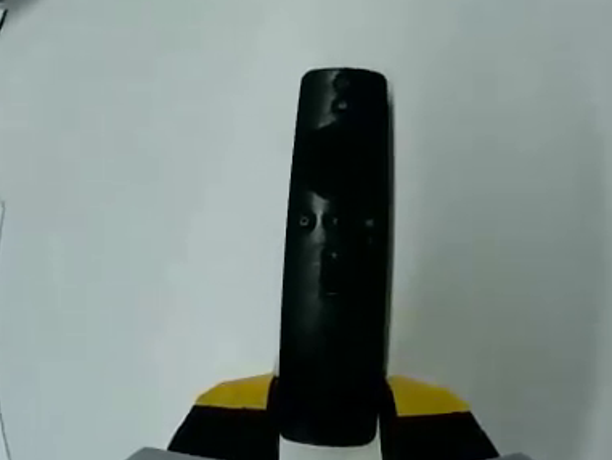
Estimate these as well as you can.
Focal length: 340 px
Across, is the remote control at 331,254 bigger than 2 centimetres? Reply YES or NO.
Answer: YES
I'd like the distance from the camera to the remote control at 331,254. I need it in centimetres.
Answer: approx. 11.3 centimetres
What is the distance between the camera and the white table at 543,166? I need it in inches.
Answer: approx. 5.3 inches
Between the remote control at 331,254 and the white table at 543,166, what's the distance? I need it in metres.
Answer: approx. 0.105 metres
